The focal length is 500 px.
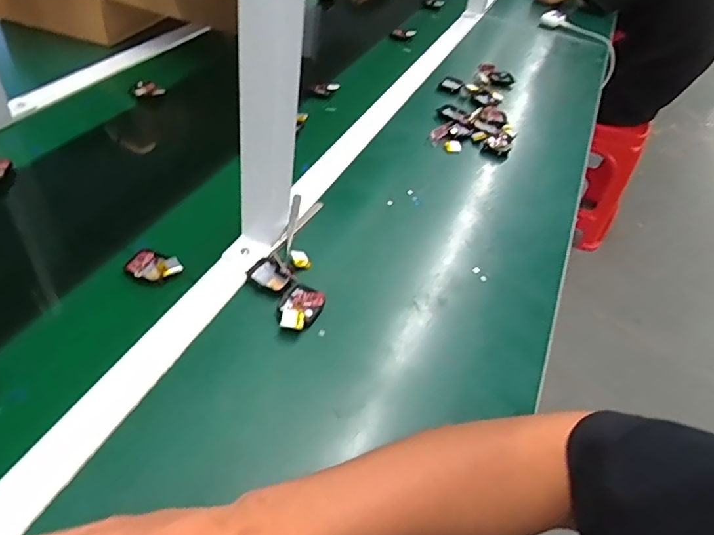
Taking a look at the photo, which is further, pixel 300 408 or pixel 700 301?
pixel 700 301

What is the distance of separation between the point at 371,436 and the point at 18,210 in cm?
66.1

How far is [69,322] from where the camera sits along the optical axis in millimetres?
434

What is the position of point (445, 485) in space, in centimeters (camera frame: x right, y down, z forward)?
(5.3, 13.5, 31.5)

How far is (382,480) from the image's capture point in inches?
12.22

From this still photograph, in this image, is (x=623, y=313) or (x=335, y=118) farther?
(x=623, y=313)

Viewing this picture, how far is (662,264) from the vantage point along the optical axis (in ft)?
5.517

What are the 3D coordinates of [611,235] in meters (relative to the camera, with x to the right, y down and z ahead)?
(0.815, -0.106, 1.712)

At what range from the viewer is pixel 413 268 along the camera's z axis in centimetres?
56.6

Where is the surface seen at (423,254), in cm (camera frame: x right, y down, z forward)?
(7.4, -1.6, 58.5)

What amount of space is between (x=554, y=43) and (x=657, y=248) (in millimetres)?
908

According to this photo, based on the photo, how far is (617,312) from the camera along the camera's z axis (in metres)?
1.602

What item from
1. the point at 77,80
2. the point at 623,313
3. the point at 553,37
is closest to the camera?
the point at 77,80

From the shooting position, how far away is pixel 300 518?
286 millimetres

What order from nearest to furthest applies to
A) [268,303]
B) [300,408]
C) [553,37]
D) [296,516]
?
[296,516]
[300,408]
[268,303]
[553,37]

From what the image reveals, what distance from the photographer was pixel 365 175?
68.2 cm

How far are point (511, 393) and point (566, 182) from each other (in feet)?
1.244

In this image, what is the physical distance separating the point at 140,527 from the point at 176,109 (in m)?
0.879

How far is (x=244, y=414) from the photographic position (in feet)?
1.341

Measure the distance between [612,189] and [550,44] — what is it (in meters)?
0.609

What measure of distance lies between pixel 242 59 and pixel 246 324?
0.235 meters

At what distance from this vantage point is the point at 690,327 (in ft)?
5.293

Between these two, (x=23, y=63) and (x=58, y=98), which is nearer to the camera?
(x=58, y=98)
